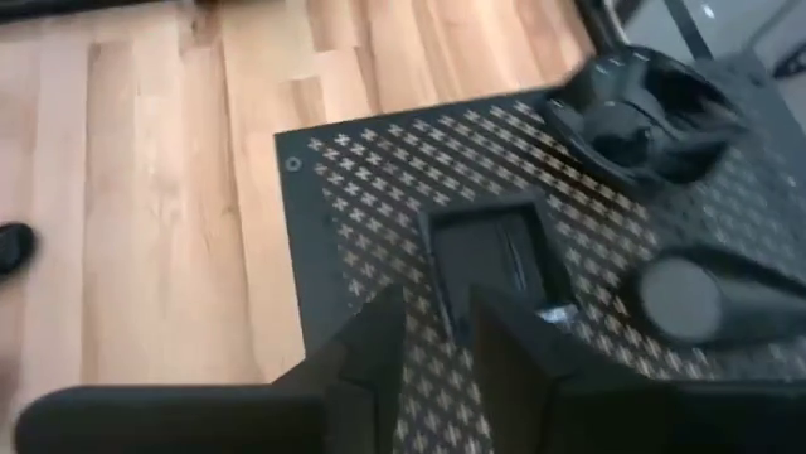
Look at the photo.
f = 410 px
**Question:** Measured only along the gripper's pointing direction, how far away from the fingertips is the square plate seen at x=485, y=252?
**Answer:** 9.5 cm

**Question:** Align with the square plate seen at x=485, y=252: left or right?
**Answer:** Right

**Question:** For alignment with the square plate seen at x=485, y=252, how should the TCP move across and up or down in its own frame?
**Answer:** Right 3.2 cm; down 2.8 cm

